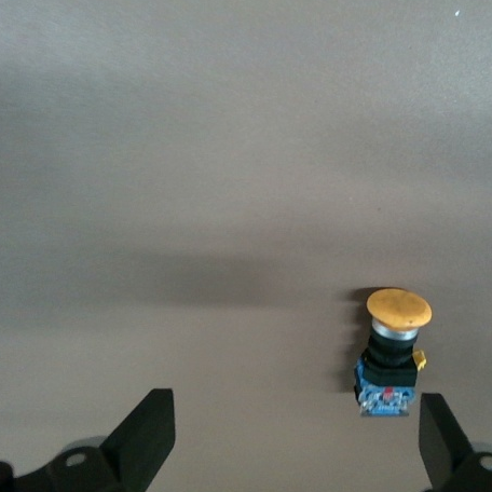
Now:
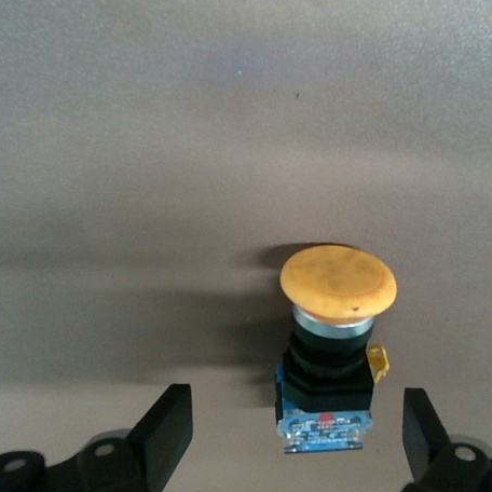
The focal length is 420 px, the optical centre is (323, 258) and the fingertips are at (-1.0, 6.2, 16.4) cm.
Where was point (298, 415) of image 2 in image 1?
[372, 389]
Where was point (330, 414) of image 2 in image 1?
[391, 389]
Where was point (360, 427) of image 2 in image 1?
[408, 400]
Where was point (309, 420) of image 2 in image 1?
[378, 392]
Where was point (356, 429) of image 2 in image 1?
[405, 401]
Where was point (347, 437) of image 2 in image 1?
[400, 406]
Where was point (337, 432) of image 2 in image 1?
[394, 402]
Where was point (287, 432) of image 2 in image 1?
[364, 400]
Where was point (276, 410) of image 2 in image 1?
[356, 389]
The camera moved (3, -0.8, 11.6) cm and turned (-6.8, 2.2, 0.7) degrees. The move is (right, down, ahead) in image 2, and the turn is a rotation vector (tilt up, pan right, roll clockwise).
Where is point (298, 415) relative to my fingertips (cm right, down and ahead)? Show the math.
Same point in image 1: (372, 389)
Lens distortion: small
Without the rotation = (372, 389) rotated by (6.8, -2.2, -0.7) degrees = (356, 335)
Disparity in y = 335 - 415 = -80 px
Pixels from centre = 335 - 258 = 77 px
Depth = (focal length × move down - pixels from centre × move ahead) / disparity = (420 × (-0.8) - 77 × 11.6) / (-80) = (-336 - 893.2) / (-80) = -1229.2 / (-80) = 15.4 cm
Right of the camera = (x - centre x) × depth / focal length = (298 - 323) × 15.4 / 420 = -0.9 cm
Down from the camera = (y - centre y) × depth / focal length = (415 - 258) × 15.4 / 420 = 5.8 cm
Offset = (right, down, depth) - fingertips = (-0.9, 5.8, 15.4) - (-1.0, 6.2, 16.4) = (0.1, -0.4, -1.0) cm
Is that point where the fingertips would close? yes
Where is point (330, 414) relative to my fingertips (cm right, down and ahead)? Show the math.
Same point in image 1: (391, 389)
Lens distortion: small
Without the rotation = (391, 389) rotated by (6.8, -2.2, -0.7) degrees = (374, 335)
Disparity in y = 335 - 414 = -79 px
Pixels from centre = 335 - 258 = 77 px
Depth = (focal length × move down - pixels from centre × move ahead) / disparity = (420 × (-0.8) - 77 × 11.6) / (-79) = (-336 - 893.2) / (-79) = -1229.2 / (-79) = 15.6 cm
Right of the camera = (x - centre x) × depth / focal length = (330 - 323) × 15.6 / 420 = 0.3 cm
Down from the camera = (y - centre y) × depth / focal length = (414 - 258) × 15.6 / 420 = 5.8 cm
Offset = (right, down, depth) - fingertips = (0.3, 5.8, 15.6) - (-1.0, 6.2, 16.4) = (1.3, -0.4, -0.8) cm
Is that point where the fingertips would close? yes
